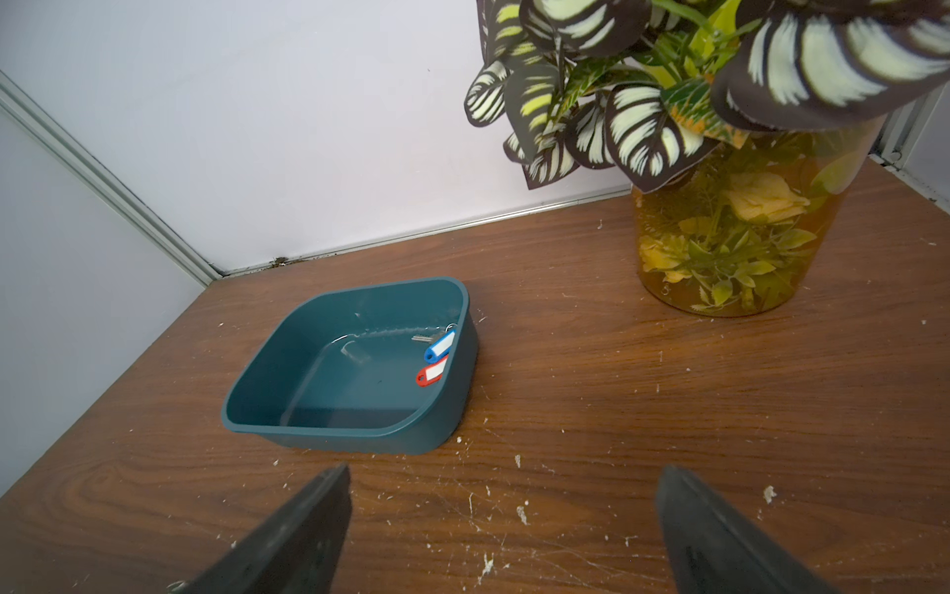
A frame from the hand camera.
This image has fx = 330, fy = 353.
> What is the remaining forward travel for the fingers to reach the dark teal storage box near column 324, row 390?
Approximately 245 millimeters
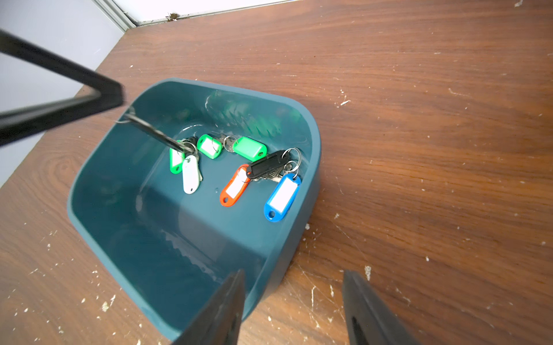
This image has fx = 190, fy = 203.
> What is the remaining forward travel for the fingers to reach the dark teal storage box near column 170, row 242?
Approximately 96 millimeters
